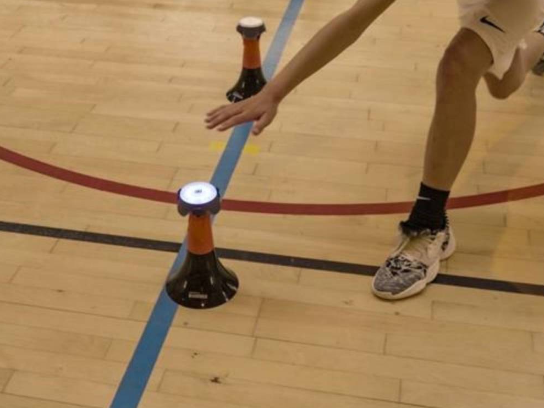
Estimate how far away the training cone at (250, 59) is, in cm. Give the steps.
Opposite edges: (256, 17), (244, 100)
Actual size ≈ 36.3 cm
Size in pixels = sqrt((256 - 244)^2 + (100 - 17)^2) = 84 px
Focal length ≈ 870 px
Depth = focal length * actual size / size in pixels = 870 * 36.3 / 84 = 376.0 cm
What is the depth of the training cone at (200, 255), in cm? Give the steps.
Opposite edges: (213, 185), (197, 310)
Actual size ≈ 37.9 cm
Size in pixels = sqrt((213 - 197)^2 + (310 - 185)^2) = 126 px
Depth = focal length * actual size / size in pixels = 870 * 37.9 / 126 = 261.7 cm
